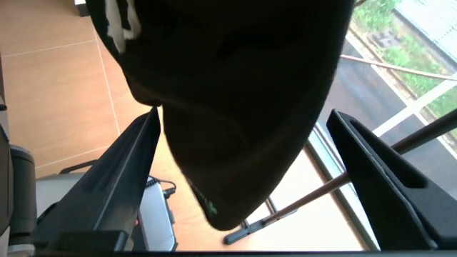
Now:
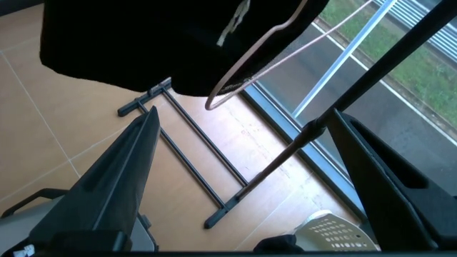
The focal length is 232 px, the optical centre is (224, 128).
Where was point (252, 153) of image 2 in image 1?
[288, 182]
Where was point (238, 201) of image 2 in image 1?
[263, 227]
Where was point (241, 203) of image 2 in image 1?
[266, 229]
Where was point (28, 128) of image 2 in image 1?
[99, 106]
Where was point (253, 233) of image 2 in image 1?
out of view
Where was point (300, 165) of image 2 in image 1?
[336, 209]
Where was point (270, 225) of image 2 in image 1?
out of view
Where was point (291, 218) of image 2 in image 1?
out of view
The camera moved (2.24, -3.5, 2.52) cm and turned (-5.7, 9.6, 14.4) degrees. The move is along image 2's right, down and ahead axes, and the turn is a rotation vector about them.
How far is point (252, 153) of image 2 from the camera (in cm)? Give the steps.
Match in image 1: (288, 182)
Lens distortion: small
Without the rotation = (288, 182) rotated by (5.7, -9.6, -14.4) degrees = (255, 145)
Parallax in y = 145 - 153 = -8 px, too small to triangulate
Depth by eye ≈ 120.6 cm
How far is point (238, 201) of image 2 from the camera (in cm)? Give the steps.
Match in image 1: (263, 227)
Lens distortion: small
Without the rotation = (263, 227) rotated by (5.7, -9.6, -14.4) degrees = (243, 192)
Parallax in y = 192 - 201 = -9 px, too small to triangulate
Depth by eye ≈ 105.7 cm
